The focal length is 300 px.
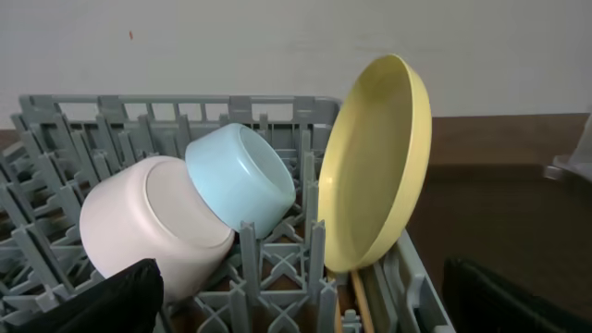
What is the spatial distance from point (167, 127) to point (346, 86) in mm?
340

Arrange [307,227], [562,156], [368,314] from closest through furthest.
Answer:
[368,314] → [307,227] → [562,156]

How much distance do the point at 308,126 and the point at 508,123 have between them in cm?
46.0

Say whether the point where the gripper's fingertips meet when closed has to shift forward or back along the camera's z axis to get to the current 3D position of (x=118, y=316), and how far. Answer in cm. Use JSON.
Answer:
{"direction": "back", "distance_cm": 2.2}

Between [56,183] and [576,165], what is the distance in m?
0.75

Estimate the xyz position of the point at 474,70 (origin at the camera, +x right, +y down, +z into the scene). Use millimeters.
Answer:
(360, -197, 611)

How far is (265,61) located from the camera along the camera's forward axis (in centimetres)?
55.3

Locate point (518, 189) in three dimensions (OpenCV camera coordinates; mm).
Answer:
(313, 32, 424)

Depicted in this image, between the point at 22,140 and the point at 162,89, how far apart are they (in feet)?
0.72

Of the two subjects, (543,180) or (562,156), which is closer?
(543,180)

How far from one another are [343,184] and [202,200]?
0.15m

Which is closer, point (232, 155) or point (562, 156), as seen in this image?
point (232, 155)

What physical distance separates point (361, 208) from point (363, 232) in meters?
0.03

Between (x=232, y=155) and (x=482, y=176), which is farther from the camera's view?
(x=482, y=176)

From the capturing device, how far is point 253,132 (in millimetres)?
310

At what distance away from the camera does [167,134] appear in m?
0.46

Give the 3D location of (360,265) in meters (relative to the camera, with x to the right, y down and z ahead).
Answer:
(0.042, 0.067, 0.205)

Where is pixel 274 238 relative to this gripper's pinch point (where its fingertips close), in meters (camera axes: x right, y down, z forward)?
(-0.025, 0.042, 0.226)

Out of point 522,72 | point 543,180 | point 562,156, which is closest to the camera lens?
point 543,180

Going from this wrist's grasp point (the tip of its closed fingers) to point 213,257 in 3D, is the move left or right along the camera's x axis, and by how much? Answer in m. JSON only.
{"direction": "left", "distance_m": 0.064}

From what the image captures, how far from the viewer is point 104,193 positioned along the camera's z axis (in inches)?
8.44

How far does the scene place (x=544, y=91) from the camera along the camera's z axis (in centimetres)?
65.6

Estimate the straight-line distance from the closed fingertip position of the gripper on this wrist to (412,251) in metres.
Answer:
0.12

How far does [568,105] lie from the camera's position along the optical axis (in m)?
0.68

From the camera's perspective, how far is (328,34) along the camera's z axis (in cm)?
54.3

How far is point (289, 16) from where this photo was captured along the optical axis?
1.704 feet

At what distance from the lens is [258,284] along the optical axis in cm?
24.9
